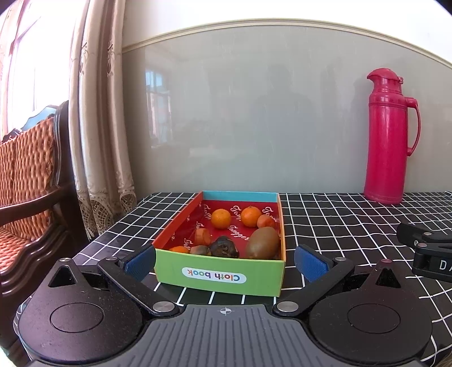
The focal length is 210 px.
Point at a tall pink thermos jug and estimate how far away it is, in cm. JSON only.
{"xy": [391, 135], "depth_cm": 42.4}
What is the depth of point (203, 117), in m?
0.621
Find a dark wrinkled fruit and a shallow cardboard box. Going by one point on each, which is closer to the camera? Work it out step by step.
Dark wrinkled fruit: at (224, 247), depth: about 30.0 cm
Shallow cardboard box: at (219, 275), depth: about 23.7 cm
Compare the depths: 23.7 < 30.0
Closer to the camera: shallow cardboard box
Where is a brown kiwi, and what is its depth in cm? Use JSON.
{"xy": [263, 243], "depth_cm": 28.5}
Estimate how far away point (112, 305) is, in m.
0.055
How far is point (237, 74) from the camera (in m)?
0.562
